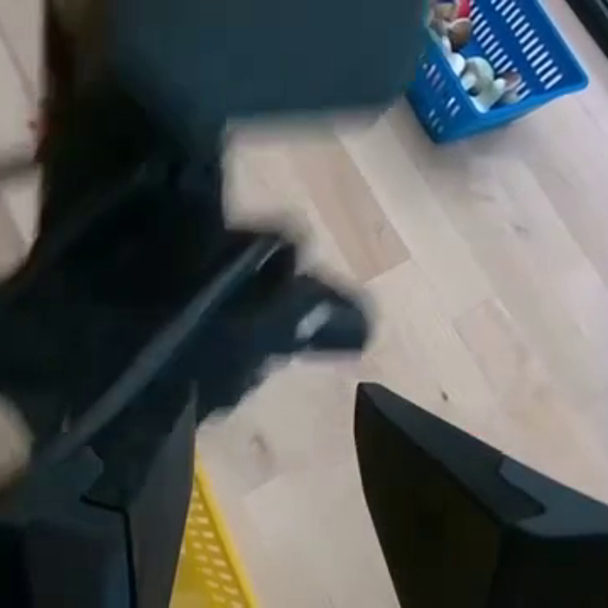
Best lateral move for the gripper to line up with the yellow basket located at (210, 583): left.
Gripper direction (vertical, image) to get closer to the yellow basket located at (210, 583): down.
